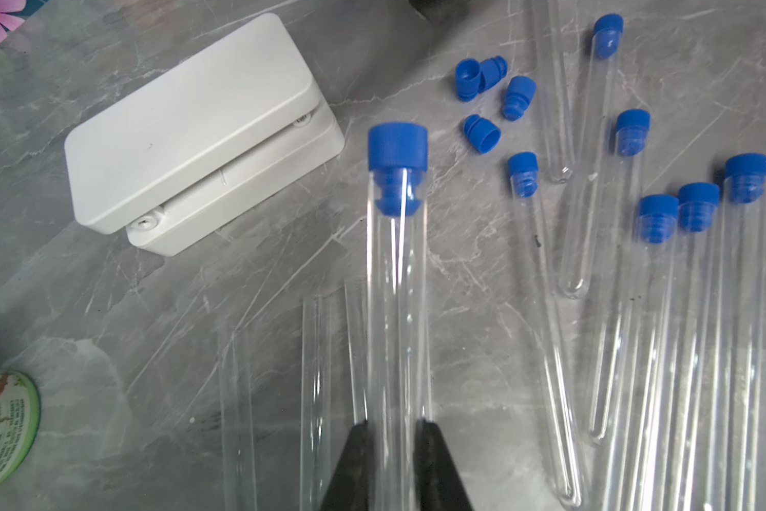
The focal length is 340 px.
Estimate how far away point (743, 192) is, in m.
0.17
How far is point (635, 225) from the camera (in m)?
0.18
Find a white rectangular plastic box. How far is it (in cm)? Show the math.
Location: (193, 132)
Endpoints: (77, 221), (313, 75)
Span in the image = sqrt((313 - 77)**2 + (221 - 75)**2) = 278 px
Actual span ~ 13.9 cm
Distance from the camera = focal length * actual span / span in the image = 340 * 13.9 / 278 = 17.0 cm
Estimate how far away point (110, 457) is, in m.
0.19
